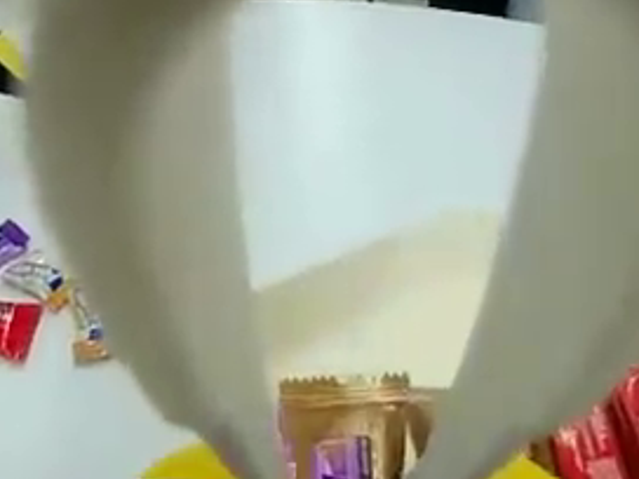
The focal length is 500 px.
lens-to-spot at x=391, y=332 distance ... 18.5 centimetres
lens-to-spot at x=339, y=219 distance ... 24.7 centimetres
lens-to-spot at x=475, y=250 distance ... 23.5 centimetres
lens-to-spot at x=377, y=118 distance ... 33.6 centimetres
